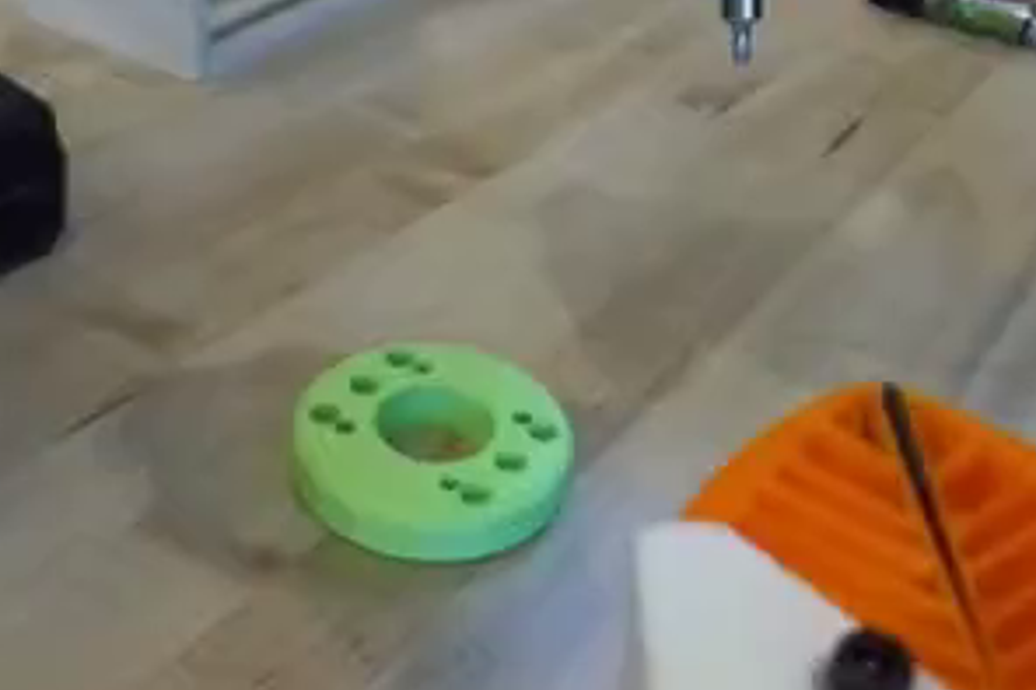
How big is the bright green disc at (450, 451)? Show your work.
Physical span: about 8.6 cm
Edge pixels: (295, 451), (572, 451)
Span in pixels = 572 - 295 = 277 px
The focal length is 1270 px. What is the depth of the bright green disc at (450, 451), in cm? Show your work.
Depth = focal length * physical span / span in pixels = 1270 * 8.6 / 277 = 39.4 cm
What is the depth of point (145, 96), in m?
0.585
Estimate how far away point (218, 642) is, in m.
0.350
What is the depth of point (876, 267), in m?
0.561
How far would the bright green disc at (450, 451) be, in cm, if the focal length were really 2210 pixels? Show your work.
Depth = focal length * physical span / span in pixels = 2210 * 8.6 / 277 = 68.6 cm
